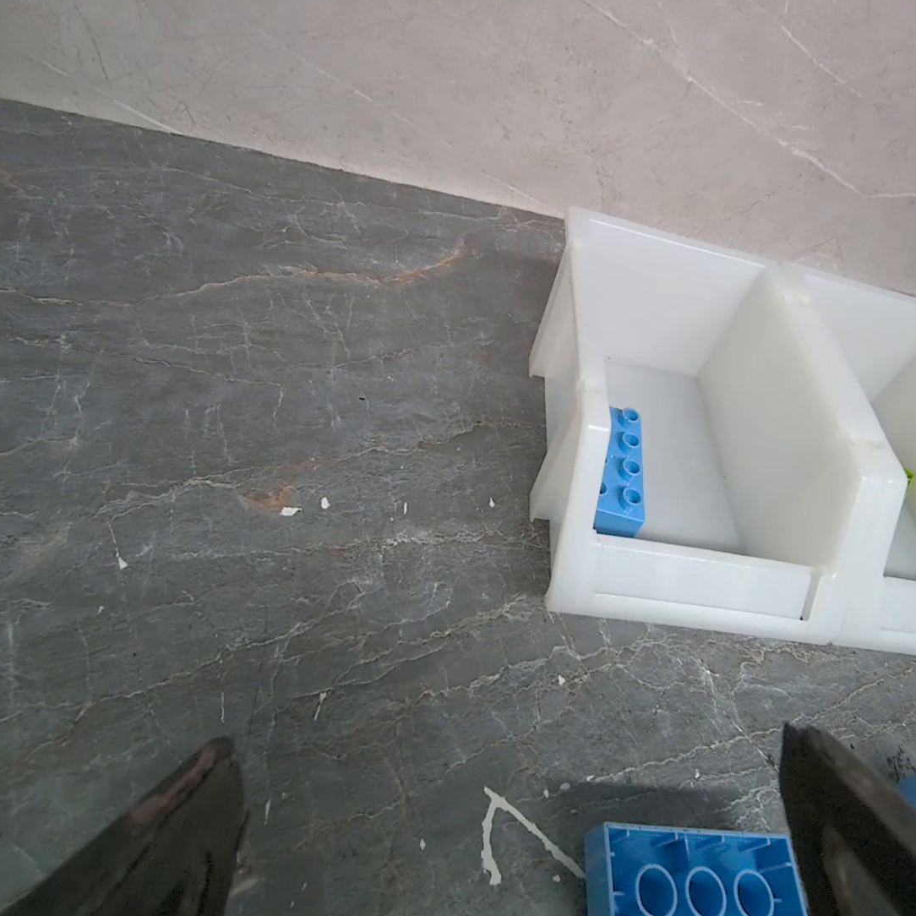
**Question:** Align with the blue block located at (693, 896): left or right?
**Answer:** right

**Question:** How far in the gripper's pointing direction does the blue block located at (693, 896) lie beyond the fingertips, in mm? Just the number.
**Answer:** 39

